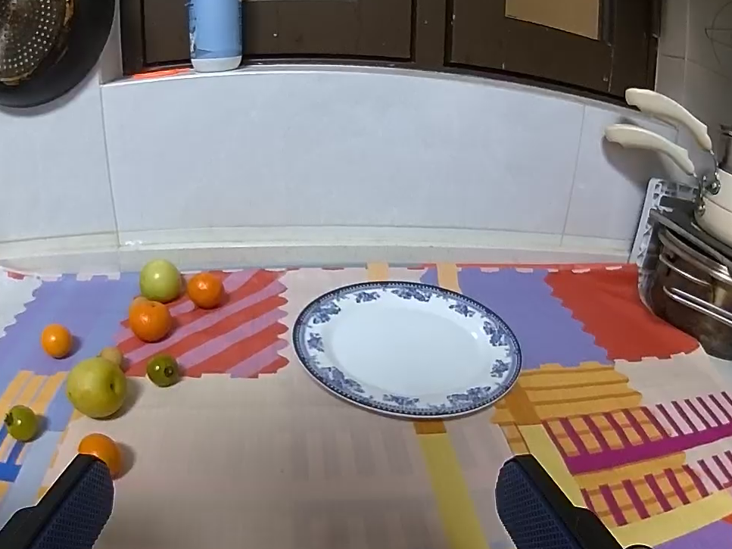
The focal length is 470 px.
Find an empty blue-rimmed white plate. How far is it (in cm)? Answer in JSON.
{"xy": [503, 373], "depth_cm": 38.6}
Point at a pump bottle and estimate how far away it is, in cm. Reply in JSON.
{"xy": [216, 10], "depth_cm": 41.5}
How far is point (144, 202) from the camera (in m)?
0.523
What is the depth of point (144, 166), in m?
0.500
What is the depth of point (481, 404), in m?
0.349
